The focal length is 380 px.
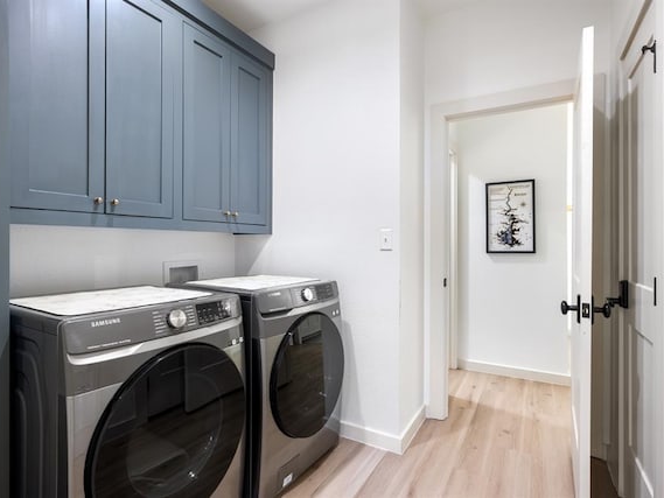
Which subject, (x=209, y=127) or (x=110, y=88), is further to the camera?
(x=209, y=127)

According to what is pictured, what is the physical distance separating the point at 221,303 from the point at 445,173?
66.9 inches

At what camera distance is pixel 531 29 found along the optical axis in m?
2.17

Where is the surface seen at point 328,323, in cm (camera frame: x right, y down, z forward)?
(-2, 39, 198)

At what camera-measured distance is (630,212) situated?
168cm

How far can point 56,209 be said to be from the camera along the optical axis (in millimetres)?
1379

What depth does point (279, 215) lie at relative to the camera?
96.8 inches

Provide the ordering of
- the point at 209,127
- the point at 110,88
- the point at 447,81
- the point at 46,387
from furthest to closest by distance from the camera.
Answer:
the point at 447,81
the point at 209,127
the point at 110,88
the point at 46,387

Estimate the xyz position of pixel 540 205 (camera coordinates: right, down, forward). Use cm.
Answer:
(176, -36, 321)

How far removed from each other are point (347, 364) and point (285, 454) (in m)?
0.65

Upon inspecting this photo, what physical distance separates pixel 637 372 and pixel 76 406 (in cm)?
199

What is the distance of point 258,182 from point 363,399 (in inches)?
56.9

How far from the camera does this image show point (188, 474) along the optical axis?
1277 mm

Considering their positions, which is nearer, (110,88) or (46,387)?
(46,387)

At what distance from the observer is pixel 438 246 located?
246 centimetres

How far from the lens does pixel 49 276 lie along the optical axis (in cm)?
161

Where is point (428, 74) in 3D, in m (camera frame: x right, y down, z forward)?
(0.63, -1.13, 2.46)

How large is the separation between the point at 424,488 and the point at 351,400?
588 mm

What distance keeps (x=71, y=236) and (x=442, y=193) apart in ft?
6.71

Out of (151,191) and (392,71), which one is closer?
(151,191)

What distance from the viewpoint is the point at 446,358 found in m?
2.52

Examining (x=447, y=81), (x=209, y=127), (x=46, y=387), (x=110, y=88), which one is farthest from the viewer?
(x=447, y=81)

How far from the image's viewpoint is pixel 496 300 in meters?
3.36
